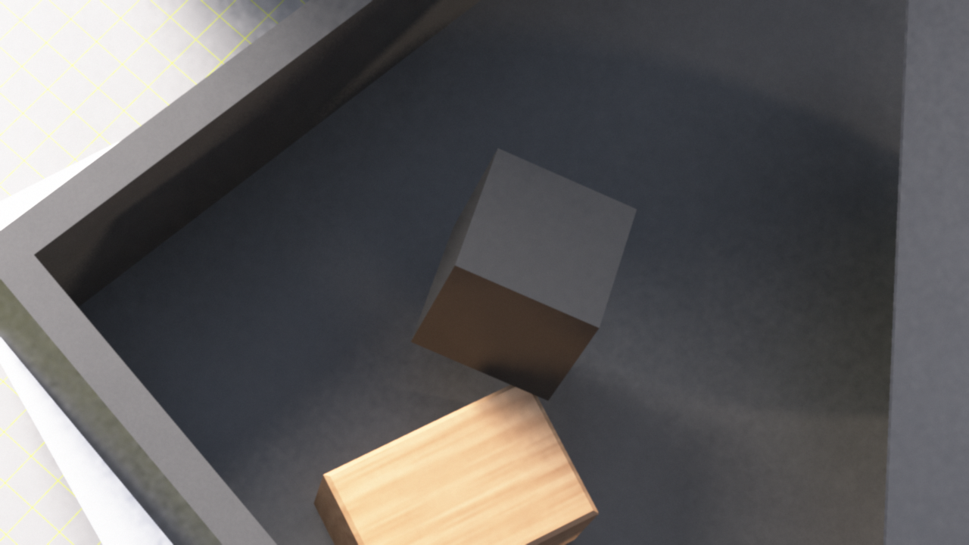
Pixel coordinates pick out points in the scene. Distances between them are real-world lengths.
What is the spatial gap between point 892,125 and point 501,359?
0.156 metres

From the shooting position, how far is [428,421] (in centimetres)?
66.1

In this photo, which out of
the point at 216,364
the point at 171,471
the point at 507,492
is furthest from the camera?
the point at 216,364

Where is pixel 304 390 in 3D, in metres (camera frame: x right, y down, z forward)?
(-0.048, 0.032, 0.659)

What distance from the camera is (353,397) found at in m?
0.660

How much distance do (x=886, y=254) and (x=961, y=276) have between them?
0.099 metres

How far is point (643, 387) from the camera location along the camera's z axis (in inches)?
26.44

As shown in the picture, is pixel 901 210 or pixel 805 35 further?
pixel 805 35

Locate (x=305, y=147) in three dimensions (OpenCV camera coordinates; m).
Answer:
(-0.049, -0.035, 0.678)

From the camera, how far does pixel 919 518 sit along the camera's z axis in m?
0.594

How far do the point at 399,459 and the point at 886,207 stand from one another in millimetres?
170

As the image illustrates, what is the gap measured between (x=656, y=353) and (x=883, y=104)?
0.102m

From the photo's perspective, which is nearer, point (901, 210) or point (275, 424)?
point (901, 210)

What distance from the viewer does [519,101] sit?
27.18 inches

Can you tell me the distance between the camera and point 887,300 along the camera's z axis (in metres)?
0.688

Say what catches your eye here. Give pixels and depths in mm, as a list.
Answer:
- cube [525, 275]: 595 mm

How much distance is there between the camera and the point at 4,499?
64.4 cm

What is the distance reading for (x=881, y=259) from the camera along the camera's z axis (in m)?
0.691
